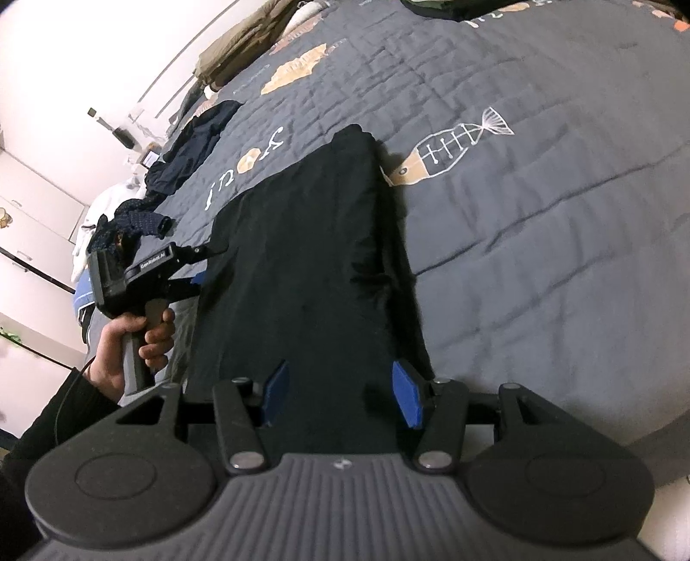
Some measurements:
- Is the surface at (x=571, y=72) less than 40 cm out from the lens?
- Yes
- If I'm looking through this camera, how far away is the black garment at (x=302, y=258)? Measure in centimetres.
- About 27.1 cm
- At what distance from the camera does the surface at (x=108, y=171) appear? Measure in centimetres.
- About 181.3 cm
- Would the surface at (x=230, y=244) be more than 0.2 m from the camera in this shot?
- Yes
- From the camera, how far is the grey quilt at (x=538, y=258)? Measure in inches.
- About 7.2 in
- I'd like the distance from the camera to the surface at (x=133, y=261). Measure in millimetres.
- About 743 mm
